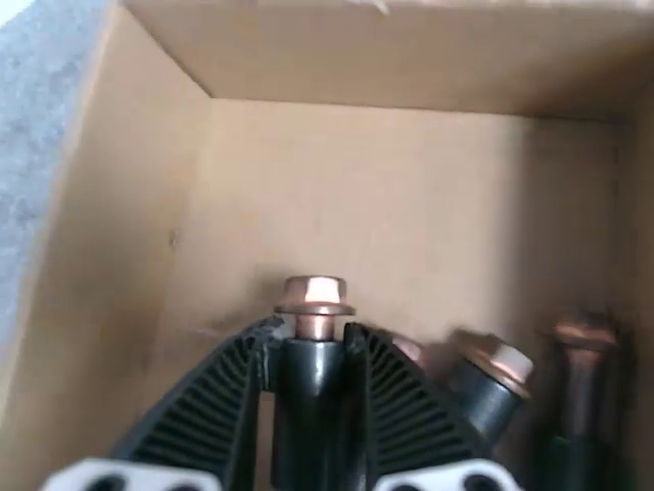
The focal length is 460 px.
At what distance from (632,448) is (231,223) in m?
0.14

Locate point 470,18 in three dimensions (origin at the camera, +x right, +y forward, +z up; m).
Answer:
(0.034, 0.121, 0.059)

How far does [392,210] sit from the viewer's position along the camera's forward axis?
157mm

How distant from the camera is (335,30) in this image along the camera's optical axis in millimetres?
134

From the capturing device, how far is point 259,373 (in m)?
0.10

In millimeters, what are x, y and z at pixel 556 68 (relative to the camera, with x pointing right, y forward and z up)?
(62, 132, 51)

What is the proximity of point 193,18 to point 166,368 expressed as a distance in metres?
0.11

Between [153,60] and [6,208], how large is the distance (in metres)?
0.10

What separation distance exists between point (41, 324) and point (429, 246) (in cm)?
11.3

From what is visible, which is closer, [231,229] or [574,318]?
[574,318]

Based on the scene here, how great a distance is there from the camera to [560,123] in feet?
0.50

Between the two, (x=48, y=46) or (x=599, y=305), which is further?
(x=48, y=46)

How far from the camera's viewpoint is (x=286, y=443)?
112 millimetres

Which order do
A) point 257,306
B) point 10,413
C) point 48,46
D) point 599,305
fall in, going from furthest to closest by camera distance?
1. point 48,46
2. point 257,306
3. point 599,305
4. point 10,413

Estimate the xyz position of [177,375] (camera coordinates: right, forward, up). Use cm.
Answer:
(-5.6, 16.0, -4.5)

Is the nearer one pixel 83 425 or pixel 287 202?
pixel 83 425

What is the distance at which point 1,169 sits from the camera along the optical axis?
0.20m

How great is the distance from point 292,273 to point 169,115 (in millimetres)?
69

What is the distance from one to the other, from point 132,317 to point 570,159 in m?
0.15

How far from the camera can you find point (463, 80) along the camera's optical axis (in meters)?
0.14

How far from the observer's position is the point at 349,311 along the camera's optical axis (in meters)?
0.12

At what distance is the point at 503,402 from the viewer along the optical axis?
12.1cm

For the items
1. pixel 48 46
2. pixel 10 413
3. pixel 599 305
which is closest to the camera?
pixel 10 413
